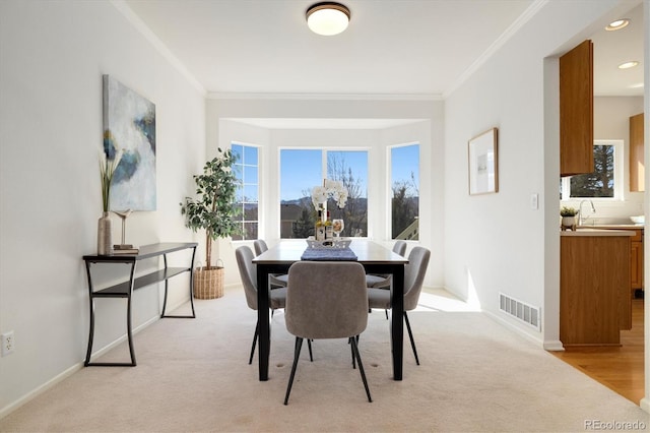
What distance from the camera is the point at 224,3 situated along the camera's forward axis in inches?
115

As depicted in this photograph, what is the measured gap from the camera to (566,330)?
2902mm

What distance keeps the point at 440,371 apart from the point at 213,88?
4423mm

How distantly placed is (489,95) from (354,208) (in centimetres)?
281

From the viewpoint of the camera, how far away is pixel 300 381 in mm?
2295

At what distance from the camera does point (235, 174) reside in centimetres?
517

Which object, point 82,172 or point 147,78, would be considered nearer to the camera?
point 82,172

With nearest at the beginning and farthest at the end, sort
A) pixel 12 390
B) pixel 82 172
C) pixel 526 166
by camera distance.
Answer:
pixel 12 390
pixel 82 172
pixel 526 166

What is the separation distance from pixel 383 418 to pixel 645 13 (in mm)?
2597

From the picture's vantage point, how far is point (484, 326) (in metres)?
3.44

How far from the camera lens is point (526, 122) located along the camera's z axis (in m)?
3.12

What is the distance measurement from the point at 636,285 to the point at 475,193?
2376 millimetres

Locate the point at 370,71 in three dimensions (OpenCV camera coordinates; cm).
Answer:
(54, -173, 434)

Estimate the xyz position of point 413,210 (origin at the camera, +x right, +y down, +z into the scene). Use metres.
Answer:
(1.39, -0.09, 5.68)

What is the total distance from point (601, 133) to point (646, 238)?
13.1 feet

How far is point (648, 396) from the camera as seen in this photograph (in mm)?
1938

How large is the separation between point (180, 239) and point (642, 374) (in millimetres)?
4277

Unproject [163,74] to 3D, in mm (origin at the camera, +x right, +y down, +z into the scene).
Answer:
(-1685, -1474, 3771)

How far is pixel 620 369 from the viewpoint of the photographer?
248cm

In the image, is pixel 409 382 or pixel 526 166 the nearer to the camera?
pixel 409 382

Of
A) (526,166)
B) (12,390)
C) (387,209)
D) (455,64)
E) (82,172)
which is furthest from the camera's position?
(387,209)

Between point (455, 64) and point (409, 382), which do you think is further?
point (455, 64)

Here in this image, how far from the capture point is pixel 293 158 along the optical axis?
6039 mm
